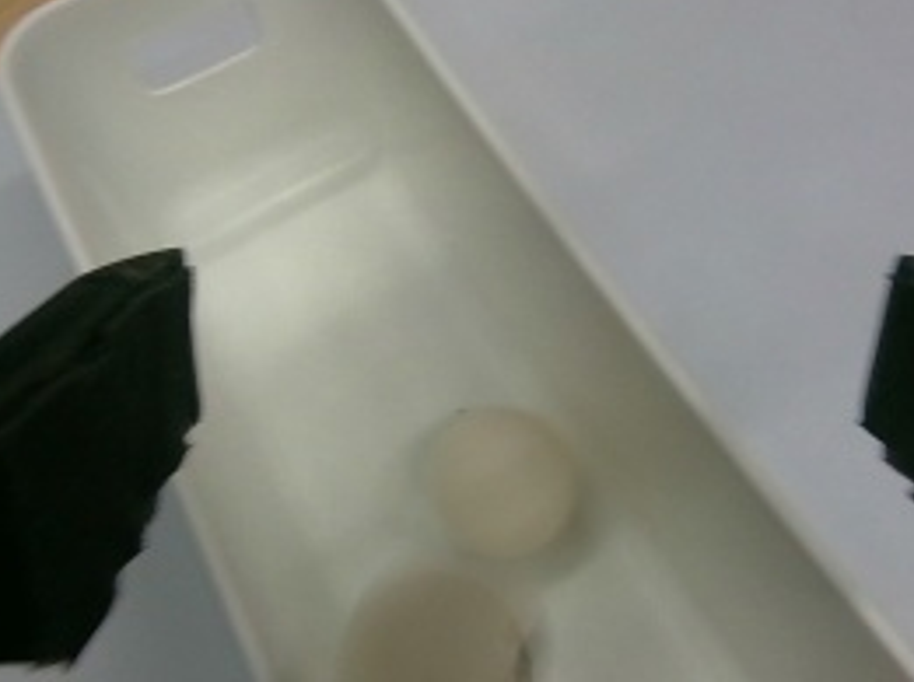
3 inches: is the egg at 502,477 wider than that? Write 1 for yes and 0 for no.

0

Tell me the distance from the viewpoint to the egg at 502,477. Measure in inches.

I'd say 9 inches.

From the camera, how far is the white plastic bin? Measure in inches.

Looks like 10 inches.

